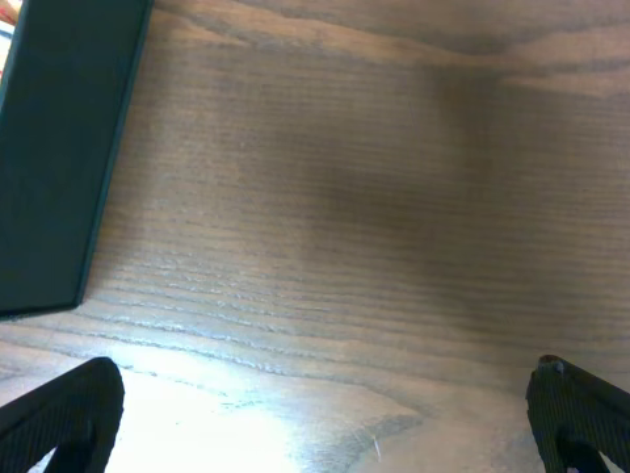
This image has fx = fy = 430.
d(the surface at column 112, row 151, the surface at column 222, row 197): 61 millimetres
nearer of the surface at column 172, row 214 and the surface at column 32, row 287: The surface at column 32, row 287
the surface at column 112, row 151 camera depth: 217 millimetres
sensor-to-surface at column 166, row 53 distance: 224 millimetres
real distance the surface at column 172, row 214 to the surface at column 32, row 287: 69 millimetres
